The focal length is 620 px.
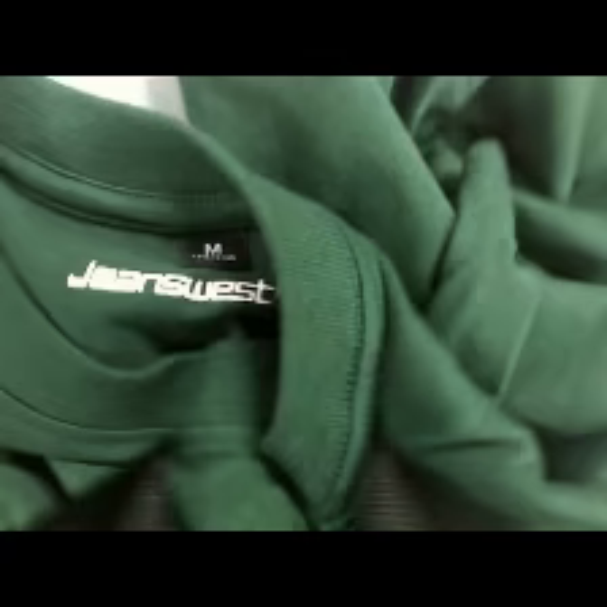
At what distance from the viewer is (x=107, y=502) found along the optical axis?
14.4 centimetres
